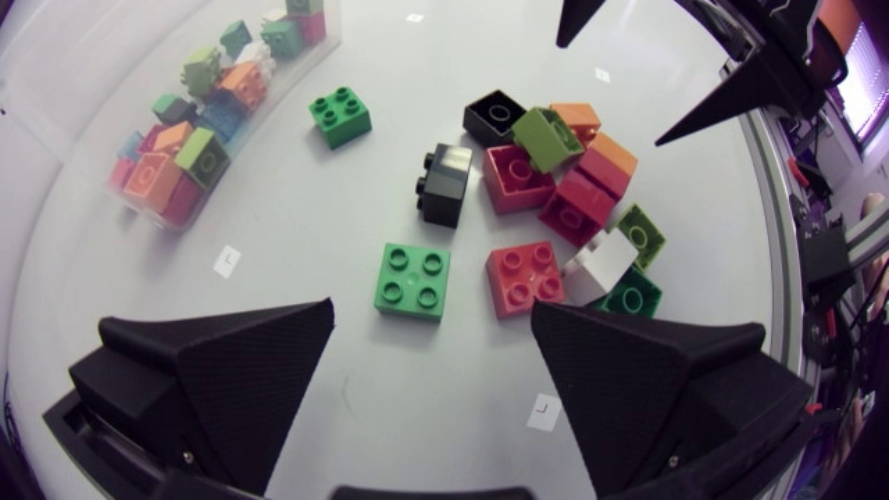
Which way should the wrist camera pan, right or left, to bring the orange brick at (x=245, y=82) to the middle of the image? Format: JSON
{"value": "left"}
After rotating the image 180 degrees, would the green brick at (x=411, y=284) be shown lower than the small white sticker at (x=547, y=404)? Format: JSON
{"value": "yes"}
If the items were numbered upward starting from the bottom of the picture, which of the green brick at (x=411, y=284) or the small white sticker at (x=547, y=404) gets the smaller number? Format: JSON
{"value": "the small white sticker"}
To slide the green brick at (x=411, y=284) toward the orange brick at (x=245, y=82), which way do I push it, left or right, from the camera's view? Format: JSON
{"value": "left"}
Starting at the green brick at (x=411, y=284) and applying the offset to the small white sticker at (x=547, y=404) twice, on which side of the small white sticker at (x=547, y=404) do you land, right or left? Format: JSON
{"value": "right"}
